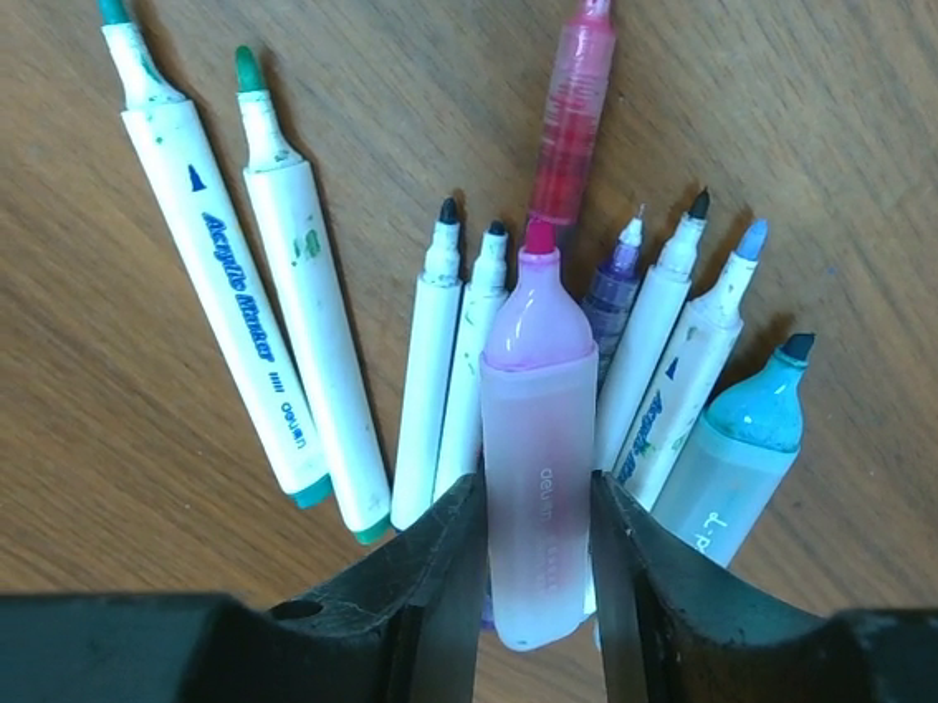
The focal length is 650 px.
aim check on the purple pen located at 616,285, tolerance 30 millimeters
No.

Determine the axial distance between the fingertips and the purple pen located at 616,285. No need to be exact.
2 centimeters.

